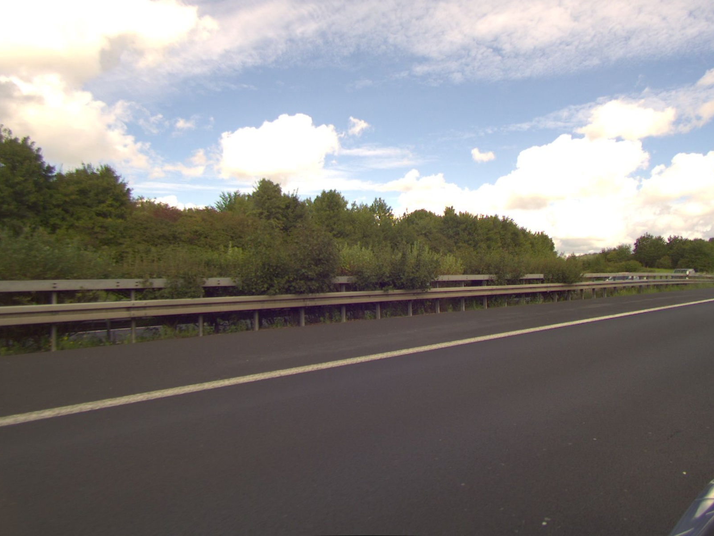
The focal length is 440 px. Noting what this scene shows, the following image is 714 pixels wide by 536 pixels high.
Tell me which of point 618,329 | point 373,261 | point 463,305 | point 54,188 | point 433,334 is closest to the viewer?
point 433,334

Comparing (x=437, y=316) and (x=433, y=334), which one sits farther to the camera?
(x=437, y=316)

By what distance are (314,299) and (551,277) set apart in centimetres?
1225

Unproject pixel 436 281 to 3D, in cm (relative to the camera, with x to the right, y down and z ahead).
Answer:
(274, 43, 1510)

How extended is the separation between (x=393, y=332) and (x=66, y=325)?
6651 millimetres

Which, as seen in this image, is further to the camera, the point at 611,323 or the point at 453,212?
the point at 453,212

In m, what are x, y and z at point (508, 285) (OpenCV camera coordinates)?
(5.75, 0.62, 16.69)

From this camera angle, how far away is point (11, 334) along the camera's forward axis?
9.16 m

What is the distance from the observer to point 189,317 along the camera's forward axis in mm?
11481

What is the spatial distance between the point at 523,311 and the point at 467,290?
2168mm

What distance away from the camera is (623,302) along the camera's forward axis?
17202mm

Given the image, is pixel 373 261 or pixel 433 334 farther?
pixel 373 261

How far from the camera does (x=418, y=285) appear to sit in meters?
13.1

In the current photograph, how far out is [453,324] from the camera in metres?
10.7

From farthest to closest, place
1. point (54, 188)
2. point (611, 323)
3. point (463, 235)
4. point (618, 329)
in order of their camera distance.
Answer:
point (463, 235), point (54, 188), point (611, 323), point (618, 329)

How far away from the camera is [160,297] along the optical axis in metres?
9.32

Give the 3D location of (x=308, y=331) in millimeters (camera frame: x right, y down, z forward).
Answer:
(-1025, 1304, 9510)

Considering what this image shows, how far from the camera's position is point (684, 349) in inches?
305

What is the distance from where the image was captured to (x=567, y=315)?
1287 centimetres

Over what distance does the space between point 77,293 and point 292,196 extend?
36.8 m

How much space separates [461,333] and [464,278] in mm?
6396

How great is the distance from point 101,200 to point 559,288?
1201 inches

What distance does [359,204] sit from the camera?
59.7 metres
